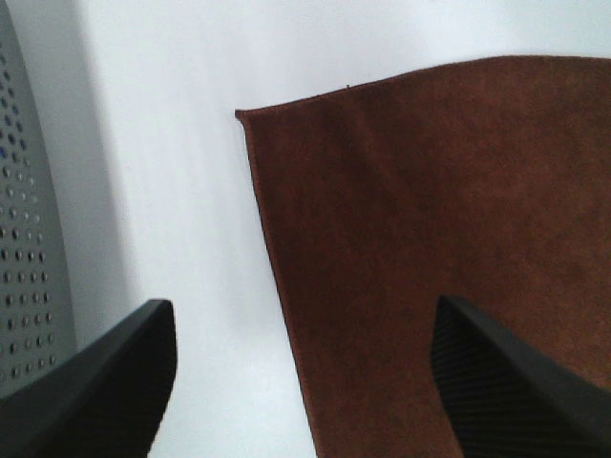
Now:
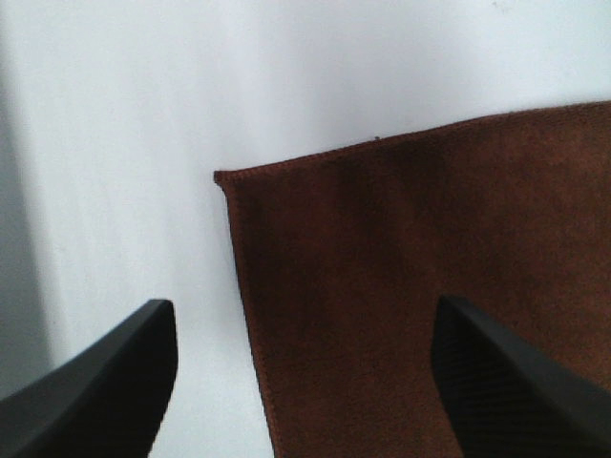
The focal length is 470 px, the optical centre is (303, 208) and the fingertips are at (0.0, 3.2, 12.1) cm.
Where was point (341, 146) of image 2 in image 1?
[323, 92]
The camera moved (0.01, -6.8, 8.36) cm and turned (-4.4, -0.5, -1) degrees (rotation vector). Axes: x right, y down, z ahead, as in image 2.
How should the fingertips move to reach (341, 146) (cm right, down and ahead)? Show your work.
In image 1: (323, 92)
Lens distortion: small
Without the rotation = (323, 92) rotated by (4.4, 0.5, 1) degrees = (330, 53)
Disparity in y = 53 − 146 = -93 px
Pixels from centre = 53 − 208 = -155 px
Depth = (focal length × move down − pixels from centre × move ahead) / disparity = (470 × (-6.8) − (-155) × 8.36) / (-93) = (-3196 − (-1295.8)) / (-93) = -1900.2 / (-93) = 20.4 cm
Right of the camera = (x − centre x) × depth / focal length = (341 − 303) × 20.4 / 470 = 1.6 cm
Down from the camera = (y − centre y) × depth / focal length = (146 − 208) × 20.4 / 470 = -2.7 cm
Offset = (right, down, depth) − fingertips = (1.6, -2.7, 20.4) − (0.0, 3.2, 12.1) = (1.6, -5.9, 8.3) cm
Between the fingers? no
